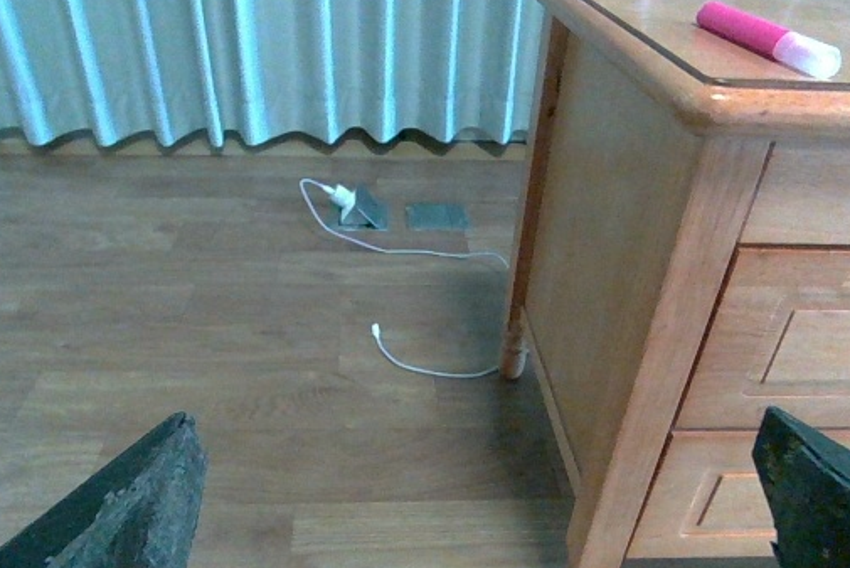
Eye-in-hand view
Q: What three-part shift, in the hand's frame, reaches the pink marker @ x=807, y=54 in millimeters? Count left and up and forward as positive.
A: (-202, 10, 290)
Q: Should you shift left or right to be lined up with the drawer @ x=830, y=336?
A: right
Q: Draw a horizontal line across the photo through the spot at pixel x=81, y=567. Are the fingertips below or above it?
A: above
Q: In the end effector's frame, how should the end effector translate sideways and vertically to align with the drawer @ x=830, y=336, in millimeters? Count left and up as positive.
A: (-270, -164)
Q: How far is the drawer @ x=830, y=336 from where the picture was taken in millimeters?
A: 435
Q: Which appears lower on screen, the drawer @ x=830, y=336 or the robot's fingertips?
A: the robot's fingertips
